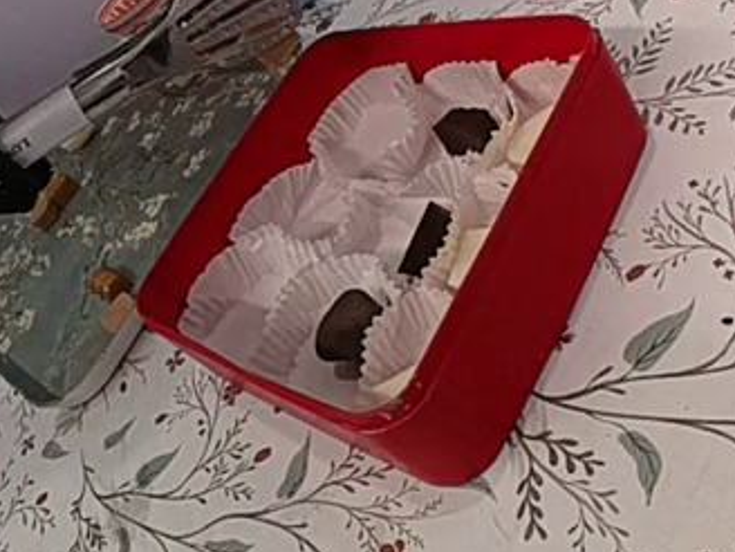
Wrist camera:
What distance separates point 509,3 from the camera?
Answer:
About 42.3cm.
Judge whether point 592,207 lies more than 10cm away from the camera.
Answer:
Yes.
How much distance lies between point 570,104 and point 509,3, point to point?
Answer:
Approximately 18.4cm.
Can you tell how far point 644,539 is from the camera?
Answer:
22.2cm or so.
what's the real distance point 296,182 to point 471,144
Answer:
Around 10.2cm.
Tell me: point 570,104 or point 375,176, which is nearer the camera?
Answer:
Should be point 570,104.
please estimate depth for point 471,144
Answer:
The depth is 34.3cm.
Can you tell how far point 296,182 is from the camera?
Answer:
Close to 39.9cm.
